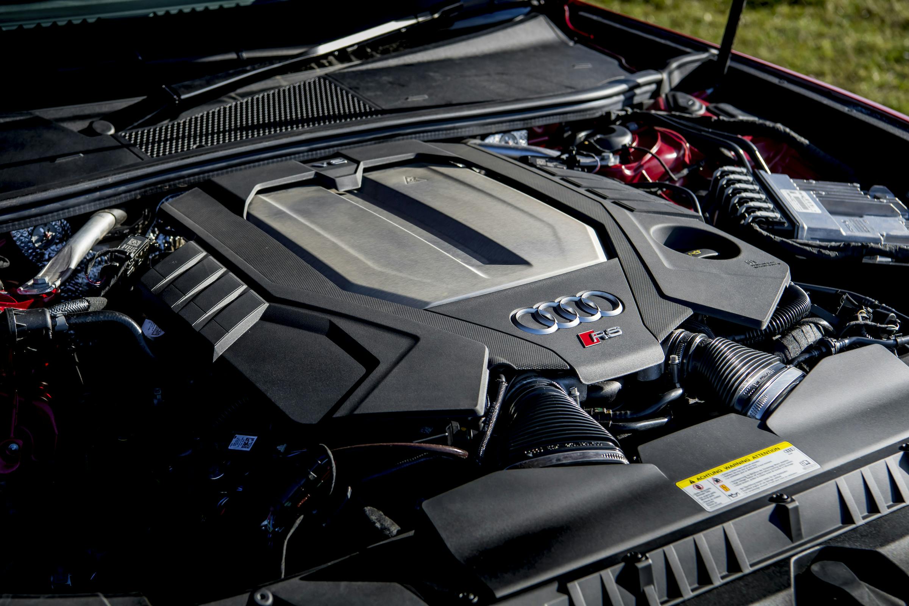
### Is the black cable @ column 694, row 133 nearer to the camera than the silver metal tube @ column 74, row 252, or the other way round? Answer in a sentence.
The silver metal tube is closest.

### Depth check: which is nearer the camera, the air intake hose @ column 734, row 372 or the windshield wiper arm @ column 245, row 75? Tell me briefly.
Should be the air intake hose.

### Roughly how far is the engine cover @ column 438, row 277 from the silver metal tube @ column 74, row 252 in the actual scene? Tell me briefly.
1.5ft or so.

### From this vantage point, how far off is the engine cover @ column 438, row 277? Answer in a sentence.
The depth is 4.2ft.

